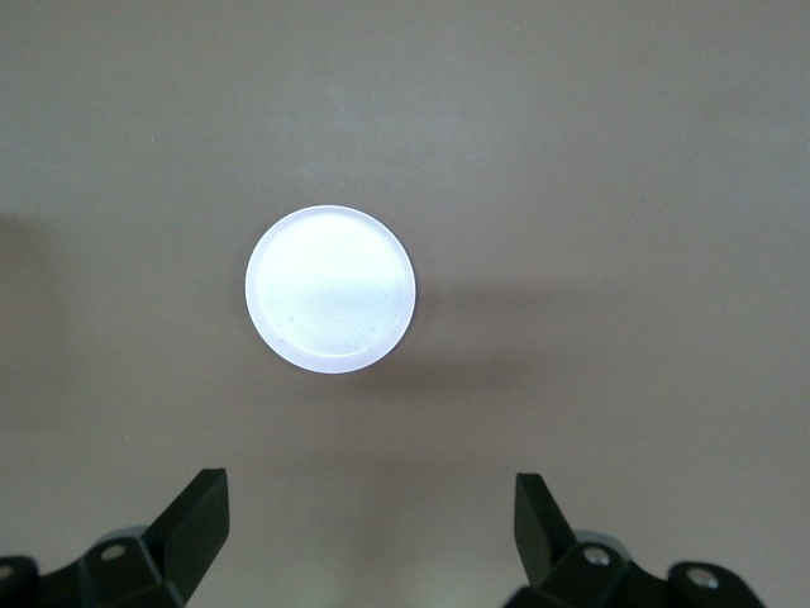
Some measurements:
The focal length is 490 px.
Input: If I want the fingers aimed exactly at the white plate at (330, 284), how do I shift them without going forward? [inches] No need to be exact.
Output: left 3 inches; up 2 inches
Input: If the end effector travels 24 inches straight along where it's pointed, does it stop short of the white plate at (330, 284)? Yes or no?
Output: no
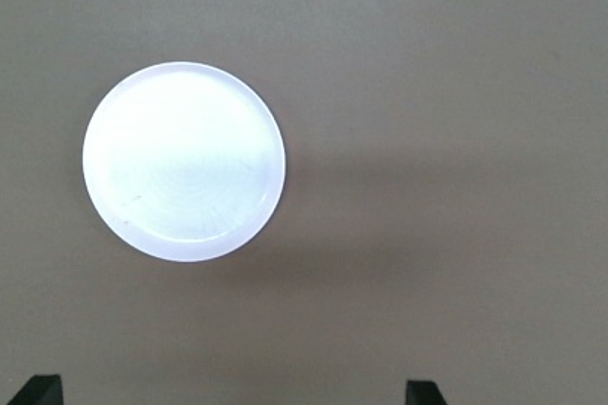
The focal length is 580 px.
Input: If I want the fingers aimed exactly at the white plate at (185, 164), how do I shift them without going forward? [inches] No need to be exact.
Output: left 3 inches; up 1 inch
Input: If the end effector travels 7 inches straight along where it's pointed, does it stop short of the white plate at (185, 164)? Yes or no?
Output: yes
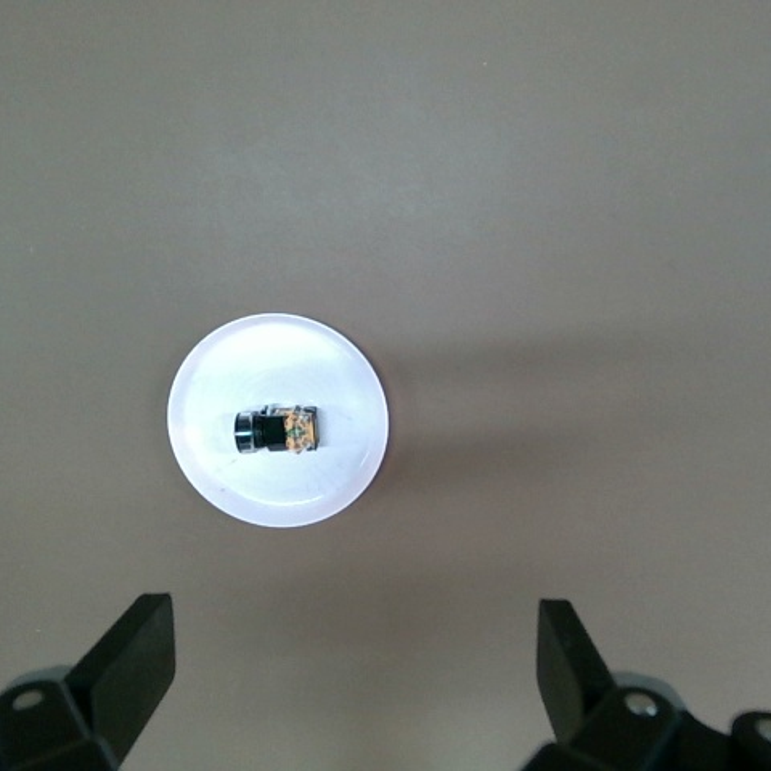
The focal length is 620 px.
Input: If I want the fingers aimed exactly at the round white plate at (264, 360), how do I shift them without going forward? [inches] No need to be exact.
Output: left 4 inches; up 2 inches
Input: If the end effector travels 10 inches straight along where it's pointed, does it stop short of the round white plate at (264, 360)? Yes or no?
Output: yes
